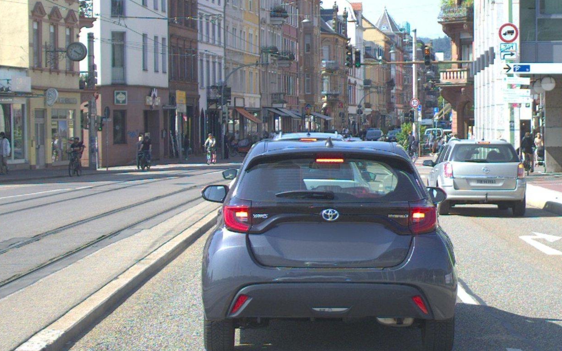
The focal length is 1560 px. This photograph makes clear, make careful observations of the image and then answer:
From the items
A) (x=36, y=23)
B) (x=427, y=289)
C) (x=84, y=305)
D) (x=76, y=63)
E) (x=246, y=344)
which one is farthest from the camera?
(x=76, y=63)

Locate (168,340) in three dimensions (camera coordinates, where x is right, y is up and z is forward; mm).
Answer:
(-841, -1221, 11698)

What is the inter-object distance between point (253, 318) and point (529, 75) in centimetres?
3968

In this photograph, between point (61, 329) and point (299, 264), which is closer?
point (299, 264)

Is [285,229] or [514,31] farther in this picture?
[514,31]

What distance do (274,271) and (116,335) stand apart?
6.31 feet

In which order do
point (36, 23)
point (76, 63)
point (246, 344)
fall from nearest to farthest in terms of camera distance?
point (246, 344) < point (36, 23) < point (76, 63)

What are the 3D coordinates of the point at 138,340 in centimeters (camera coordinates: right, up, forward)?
(-105, -121, 1160)

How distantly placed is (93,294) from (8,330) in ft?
7.98

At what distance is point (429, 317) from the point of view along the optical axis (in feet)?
33.8

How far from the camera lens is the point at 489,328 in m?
12.3

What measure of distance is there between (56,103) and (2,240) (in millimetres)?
51956

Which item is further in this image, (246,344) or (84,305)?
(84,305)

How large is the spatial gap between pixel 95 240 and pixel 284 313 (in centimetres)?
1187

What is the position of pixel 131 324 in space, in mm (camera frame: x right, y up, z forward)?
(-1179, -1170, 12384)

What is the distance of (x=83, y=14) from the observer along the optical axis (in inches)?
3040

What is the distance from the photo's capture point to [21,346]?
10.7m

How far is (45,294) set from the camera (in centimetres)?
1420

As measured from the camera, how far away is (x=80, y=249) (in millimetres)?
19811

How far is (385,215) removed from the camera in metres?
10.5

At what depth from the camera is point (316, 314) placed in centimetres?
1029

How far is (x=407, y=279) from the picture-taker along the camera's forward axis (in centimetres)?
1032

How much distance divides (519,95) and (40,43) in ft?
95.9
